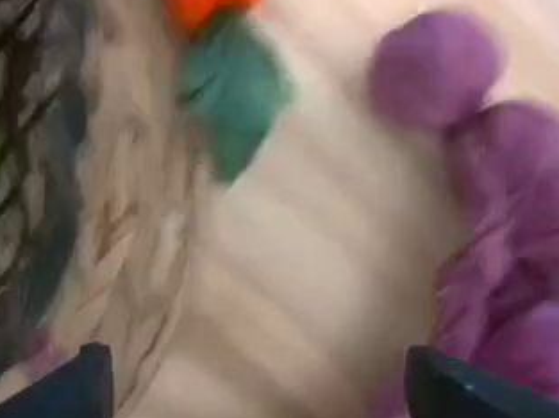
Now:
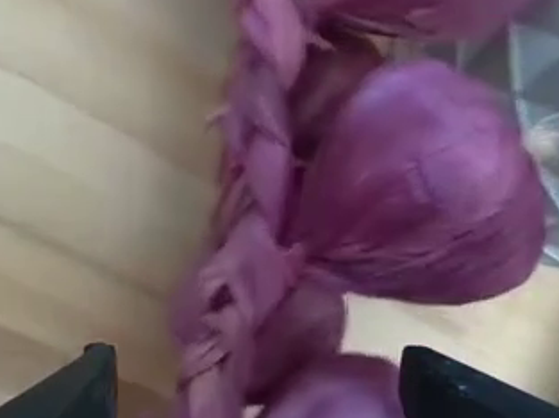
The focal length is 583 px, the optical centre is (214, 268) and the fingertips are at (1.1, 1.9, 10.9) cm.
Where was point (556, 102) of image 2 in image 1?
out of view
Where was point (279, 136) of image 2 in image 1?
[487, 317]
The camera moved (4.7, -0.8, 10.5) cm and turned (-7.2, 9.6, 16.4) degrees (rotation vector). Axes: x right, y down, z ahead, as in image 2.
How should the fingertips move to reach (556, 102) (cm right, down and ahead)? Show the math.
In image 1: out of view, so can't triangulate
Depth ≈ 11.6 cm
Right of the camera = (x - centre x) × depth / focal length = (556 - 214) × 11.6 / 583 = 6.8 cm
Down from the camera = (y - centre y) × depth / focal length = (102 - 268) × 11.6 / 583 = -3.3 cm
From the fingertips = (right, down, depth) - fingertips = (6.8, -3.3, 11.6) - (1.1, 1.9, 10.9) = (5.7, -5.2, 0.7) cm
Between the fingers? no
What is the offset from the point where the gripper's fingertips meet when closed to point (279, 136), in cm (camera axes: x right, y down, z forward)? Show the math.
In image 1: (487, 317)
Lens distortion: small
With the camera's turn undone = (487, 317) rotated by (7.2, -9.6, -16.4) degrees = (370, 182)
Shift in x = 370 - 279 = 91 px
Pixels from centre = 370 - 214 = 156 px
Depth = (focal length × move right - pixels from centre × move ahead) / shift = (583 × 4.7 - 156 × 10.5) / 91 = (2740.1 - 1638) / 91 = 1102.1 / 91 = 12.1 cm
Right of the camera = (x - centre x) × depth / focal length = (279 - 214) × 12.1 / 583 = 1.3 cm
Down from the camera = (y - centre y) × depth / focal length = (136 - 268) × 12.1 / 583 = -2.7 cm
From the fingertips = (right, down, depth) - fingertips = (1.3, -2.7, 12.1) - (1.1, 1.9, 10.9) = (0.2, -4.6, 1.2) cm
Between the fingers? no
